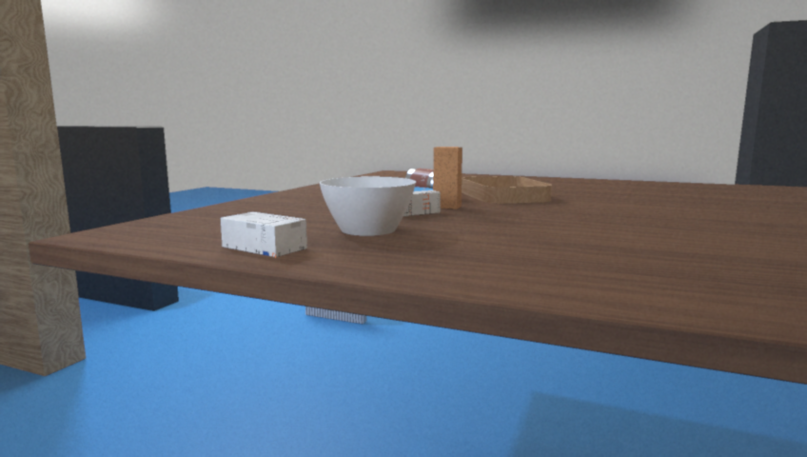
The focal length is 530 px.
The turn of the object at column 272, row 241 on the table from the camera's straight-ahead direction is 57°.
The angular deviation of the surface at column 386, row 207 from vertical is 22°.
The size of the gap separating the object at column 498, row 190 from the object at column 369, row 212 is 27 cm.
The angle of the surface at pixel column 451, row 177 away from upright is 0°.
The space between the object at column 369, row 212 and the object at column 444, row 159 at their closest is 15 cm.
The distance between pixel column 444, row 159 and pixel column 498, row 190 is 14 cm.
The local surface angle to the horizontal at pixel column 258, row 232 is 90°.
